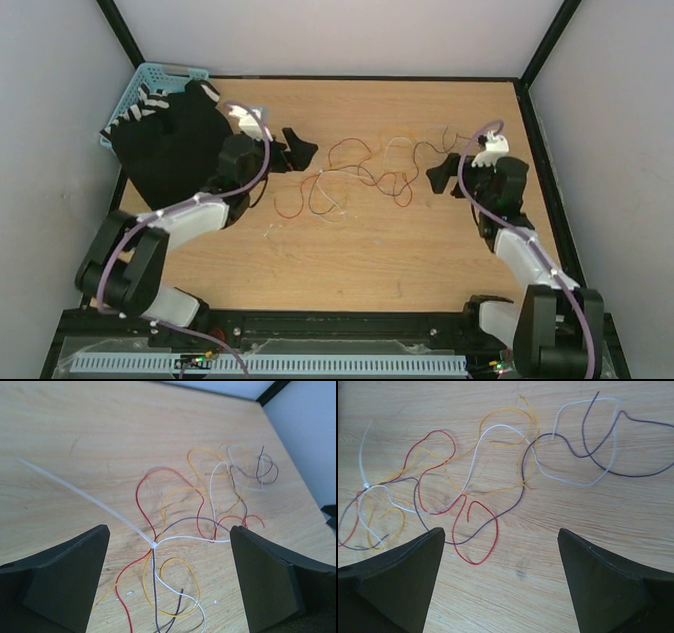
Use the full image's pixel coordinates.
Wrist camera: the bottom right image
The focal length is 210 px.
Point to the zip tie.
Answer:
(365, 485)

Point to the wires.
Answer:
[497,530]

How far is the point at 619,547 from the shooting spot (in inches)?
9.09

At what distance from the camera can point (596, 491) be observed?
0.26 meters

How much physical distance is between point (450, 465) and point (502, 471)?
0.10m

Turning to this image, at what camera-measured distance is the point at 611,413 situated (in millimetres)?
281

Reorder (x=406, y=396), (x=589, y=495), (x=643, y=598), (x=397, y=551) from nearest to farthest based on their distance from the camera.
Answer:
(x=643, y=598)
(x=397, y=551)
(x=589, y=495)
(x=406, y=396)

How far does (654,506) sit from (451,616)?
0.934 feet

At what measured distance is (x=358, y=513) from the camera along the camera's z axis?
388 millimetres

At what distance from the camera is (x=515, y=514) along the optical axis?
0.28 metres

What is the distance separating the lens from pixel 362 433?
1.512 ft

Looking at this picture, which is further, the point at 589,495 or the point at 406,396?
the point at 406,396

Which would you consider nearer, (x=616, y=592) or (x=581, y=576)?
(x=616, y=592)

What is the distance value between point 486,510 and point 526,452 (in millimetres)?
102

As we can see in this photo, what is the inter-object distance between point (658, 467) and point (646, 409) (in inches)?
3.31

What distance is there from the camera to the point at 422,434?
15.51 inches

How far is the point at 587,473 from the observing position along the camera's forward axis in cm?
26.8

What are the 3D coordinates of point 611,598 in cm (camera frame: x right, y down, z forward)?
(3.8, 3.3, 7.5)

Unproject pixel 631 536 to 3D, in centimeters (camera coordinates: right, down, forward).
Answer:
(14.0, 3.2, 23.0)
